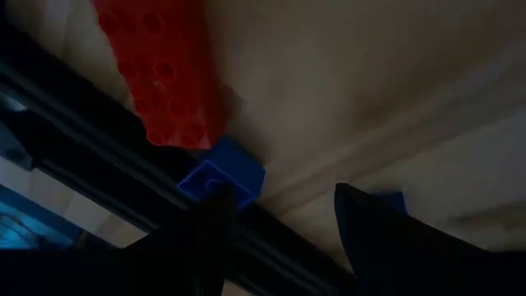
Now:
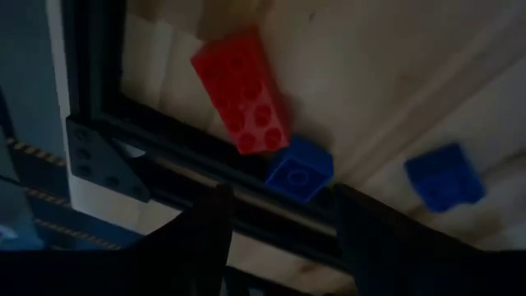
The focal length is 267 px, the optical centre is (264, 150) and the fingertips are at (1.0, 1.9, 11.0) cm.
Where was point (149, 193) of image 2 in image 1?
[31, 161]
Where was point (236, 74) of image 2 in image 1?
[150, 37]
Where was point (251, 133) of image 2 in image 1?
[164, 121]
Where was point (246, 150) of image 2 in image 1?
[155, 141]
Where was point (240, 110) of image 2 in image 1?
[155, 87]
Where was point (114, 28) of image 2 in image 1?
out of view
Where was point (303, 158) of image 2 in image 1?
[226, 167]
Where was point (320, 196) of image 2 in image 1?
[244, 212]
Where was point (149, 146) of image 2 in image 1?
[33, 103]
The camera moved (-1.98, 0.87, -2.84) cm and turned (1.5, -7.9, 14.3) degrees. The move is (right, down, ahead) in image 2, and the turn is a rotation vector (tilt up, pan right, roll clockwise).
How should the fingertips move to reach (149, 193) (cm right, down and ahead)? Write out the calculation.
Same point in image 1: (31, 161)
Lens distortion: small
With the camera's turn undone = (31, 161) rotated by (-1.5, 7.9, -14.3) degrees = (98, 214)
Parallax in x = 98 − 149 = -51 px
Pixels from centre = 98 − 264 = -166 px
Depth = (focal length × move right − pixels from centre × move ahead) ÷ parallax = (267 × (-1.98) − (-166) × (-2.84)) ÷ (-51) = (-528.66 − 471.44) ÷ (-51) = -1000.1 ÷ (-51) = 19.6 cm
Right of the camera = (x − centre x) × depth ÷ focal length = (149 − 264) × 19.6 ÷ 267 = -8.4 cm
Down from the camera = (y − centre y) × depth ÷ focal length = (193 − 150) × 19.6 ÷ 267 = 3.2 cm
From the fingertips = (right, down, depth) − fingertips = (-8.4, 3.2, 19.6) − (1.0, 1.9, 11.0) = (-9.4, 1.3, 8.6) cm
Would the fingertips close on that exact spot? no
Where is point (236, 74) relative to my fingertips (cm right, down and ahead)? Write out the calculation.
Same point in image 1: (150, 37)
Lens distortion: small
With the camera's turn undone = (150, 37) rotated by (-1.5, 7.9, -14.3) degrees = (170, 76)
Parallax in x = 170 − 236 = -66 px
Pixels from centre = 170 − 264 = -94 px
Depth = (focal length × move right − pixels from centre × move ahead) ÷ parallax = (267 × (-1.98) − (-94) × (-2.84)) ÷ (-66) = (-528.66 − 266.96) ÷ (-66) = -795.62 ÷ (-66) = 12.1 cm
Right of the camera = (x − centre x) × depth ÷ focal length = (236 − 264) × 12.1 ÷ 267 = -1.3 cm
Down from the camera = (y − centre y) × depth ÷ focal length = (74 − 150) × 12.1 ÷ 267 = -3.4 cm
From the fingertips = (right, down, depth) − fingertips = (-1.3, -3.4, 12.1) − (1.0, 1.9, 11.0) = (-2.3, -5.3, 1.1) cm
Would the fingertips close on that exact spot? no
